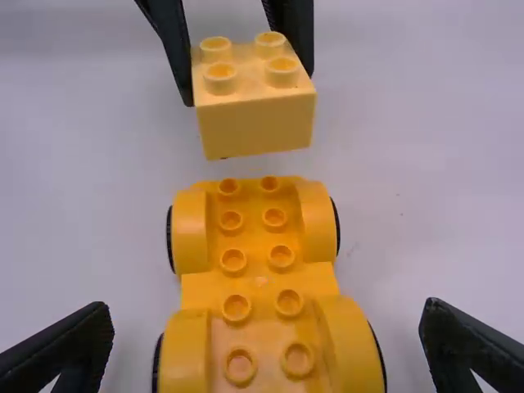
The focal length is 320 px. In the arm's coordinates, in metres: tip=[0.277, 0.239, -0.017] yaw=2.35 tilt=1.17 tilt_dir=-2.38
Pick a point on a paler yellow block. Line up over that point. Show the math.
Paler yellow block: pixel (254, 89)
Where the gripper would land: (265, 321)
Error right in the picture ≈ -0.004 m
Error up in the picture ≈ 0.043 m
Picture right, in the arm's axes = (cos(yaw), sin(yaw)) = (cos(2.35), sin(2.35)) = (-0.703, 0.711)
Picture up, in the arm's axes = (-sin(yaw), cos(yaw)) = (-0.711, -0.703)
Move = error right * picture right + error up * picture up = -0.004 * (-0.703, 0.711) + 0.043 * (-0.711, -0.703) = (-0.028, -0.033) m
Goal = tip + move = (0.277, 0.239) + (-0.028, -0.033) = (0.249, 0.206) m
Distance to move = sqrt((-0.028)^2 + (-0.033)^2) = 0.043 m
Lined up before moving (within 0.02 m)? 0.043 >= 0.02, so no
